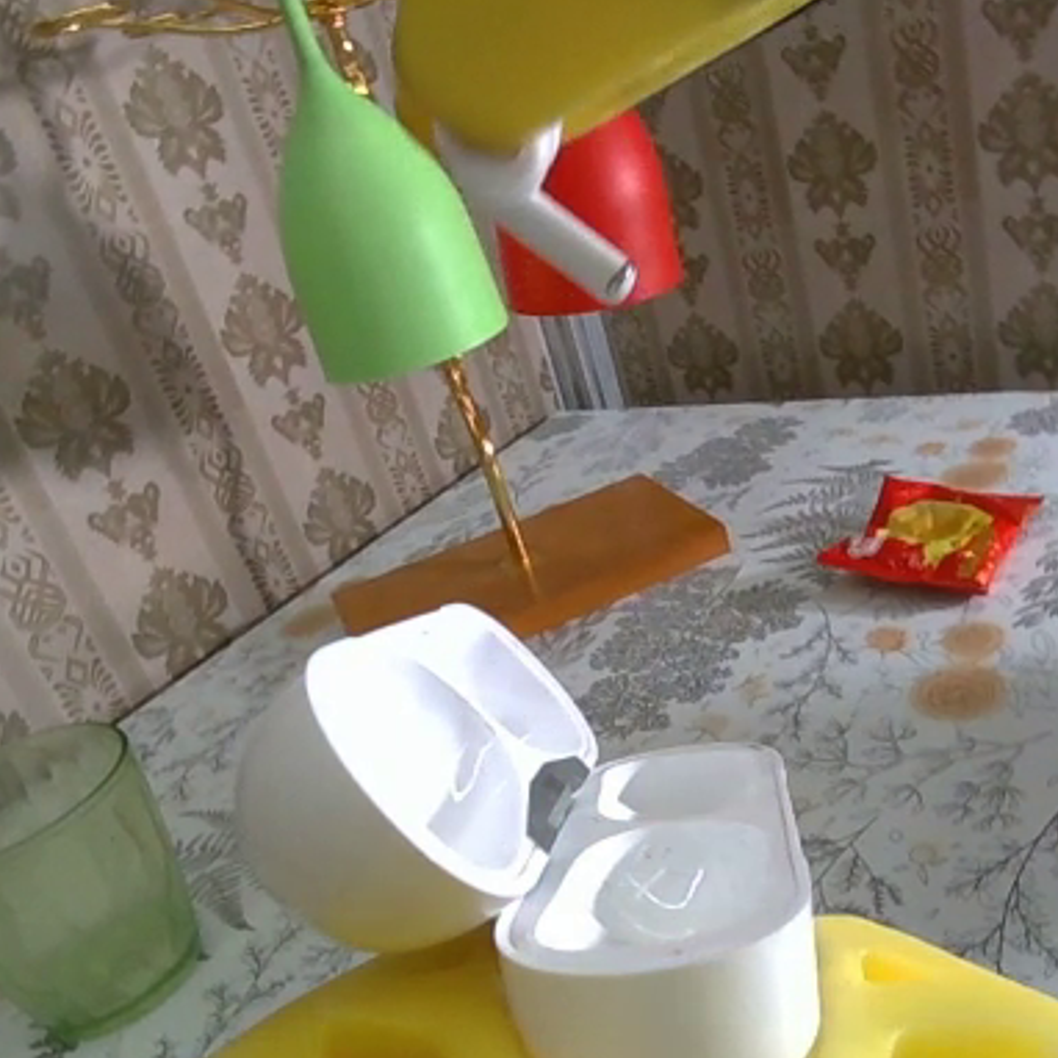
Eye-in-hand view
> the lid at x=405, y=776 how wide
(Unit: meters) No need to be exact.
0.02
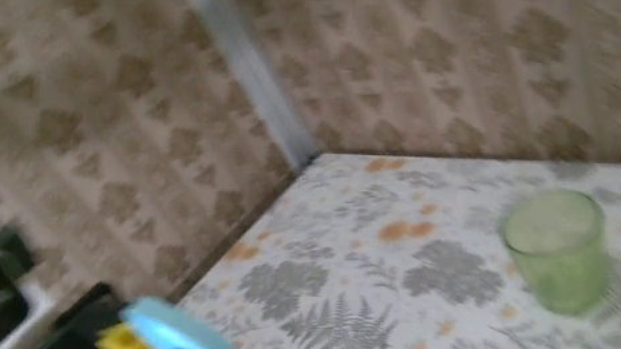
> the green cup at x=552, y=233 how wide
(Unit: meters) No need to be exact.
0.08
